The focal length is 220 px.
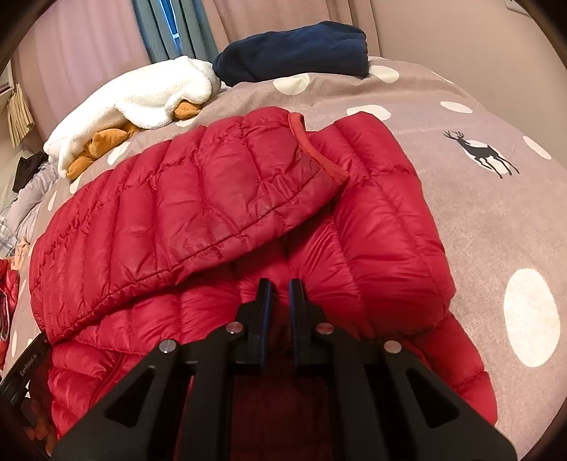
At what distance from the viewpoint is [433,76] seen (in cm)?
30.8

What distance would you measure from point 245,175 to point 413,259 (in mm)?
87

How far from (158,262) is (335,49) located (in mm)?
433

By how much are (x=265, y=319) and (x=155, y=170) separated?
0.122 metres

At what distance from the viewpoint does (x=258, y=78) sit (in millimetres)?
354

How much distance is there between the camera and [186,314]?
8.9cm

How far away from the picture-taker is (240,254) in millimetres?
89

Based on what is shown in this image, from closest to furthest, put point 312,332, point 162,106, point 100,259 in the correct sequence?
point 312,332 < point 100,259 < point 162,106

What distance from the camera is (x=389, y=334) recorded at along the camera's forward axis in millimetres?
73

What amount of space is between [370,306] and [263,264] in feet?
0.178

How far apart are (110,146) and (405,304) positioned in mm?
588

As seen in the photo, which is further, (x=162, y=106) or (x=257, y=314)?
(x=162, y=106)

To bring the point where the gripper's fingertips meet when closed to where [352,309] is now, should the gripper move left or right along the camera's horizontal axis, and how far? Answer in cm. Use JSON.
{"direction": "right", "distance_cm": 2.8}

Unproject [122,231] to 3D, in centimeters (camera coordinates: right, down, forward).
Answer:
(-9.2, 0.0, 9.9)

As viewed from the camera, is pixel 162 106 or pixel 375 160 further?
pixel 162 106

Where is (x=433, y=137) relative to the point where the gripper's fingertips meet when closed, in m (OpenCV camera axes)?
(0.173, -0.146, 0.063)

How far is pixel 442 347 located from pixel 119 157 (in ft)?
1.727

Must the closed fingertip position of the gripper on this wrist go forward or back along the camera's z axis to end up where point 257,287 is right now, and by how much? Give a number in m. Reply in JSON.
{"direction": "back", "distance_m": 0.028}

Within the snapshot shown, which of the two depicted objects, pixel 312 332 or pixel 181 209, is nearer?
pixel 312 332

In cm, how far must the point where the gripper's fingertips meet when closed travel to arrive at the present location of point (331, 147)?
9.8

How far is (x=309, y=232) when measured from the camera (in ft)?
0.358

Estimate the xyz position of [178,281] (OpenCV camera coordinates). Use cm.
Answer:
(-4.8, 2.2, 8.8)

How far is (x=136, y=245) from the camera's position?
9.1cm

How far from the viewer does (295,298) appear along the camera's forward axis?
88 mm

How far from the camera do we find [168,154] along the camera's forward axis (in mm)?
137

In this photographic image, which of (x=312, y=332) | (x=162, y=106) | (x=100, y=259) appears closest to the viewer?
(x=312, y=332)

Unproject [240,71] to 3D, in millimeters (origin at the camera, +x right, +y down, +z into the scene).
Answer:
(-89, -327, 351)
